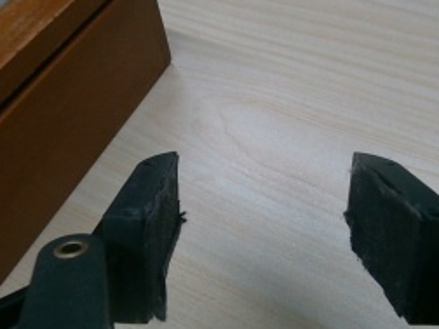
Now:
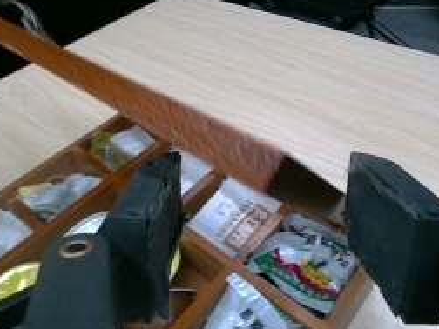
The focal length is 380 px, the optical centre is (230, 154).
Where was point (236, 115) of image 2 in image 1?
out of view
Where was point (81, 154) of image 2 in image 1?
out of view
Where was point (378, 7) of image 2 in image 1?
out of view
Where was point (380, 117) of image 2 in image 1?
out of view
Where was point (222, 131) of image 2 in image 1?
moved
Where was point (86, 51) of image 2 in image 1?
out of view
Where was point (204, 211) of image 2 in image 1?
out of view
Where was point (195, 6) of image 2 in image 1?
out of view
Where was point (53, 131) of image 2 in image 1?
out of view
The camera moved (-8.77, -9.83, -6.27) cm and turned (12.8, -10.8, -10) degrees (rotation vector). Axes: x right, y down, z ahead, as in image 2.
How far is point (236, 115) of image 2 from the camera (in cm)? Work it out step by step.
In image 1: out of view, so can't triangulate
Estimated depth ≈ 41.9 cm
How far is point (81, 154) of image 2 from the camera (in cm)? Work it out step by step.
In image 1: out of view, so can't triangulate
Estimated depth ≈ 32.2 cm
